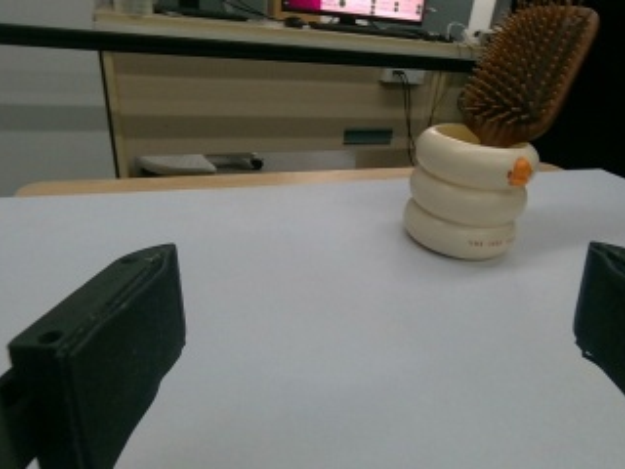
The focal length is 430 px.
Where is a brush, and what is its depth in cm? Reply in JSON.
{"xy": [520, 83], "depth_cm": 35.0}
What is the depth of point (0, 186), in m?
1.227
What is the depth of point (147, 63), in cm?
127.1
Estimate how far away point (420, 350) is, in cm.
26.3
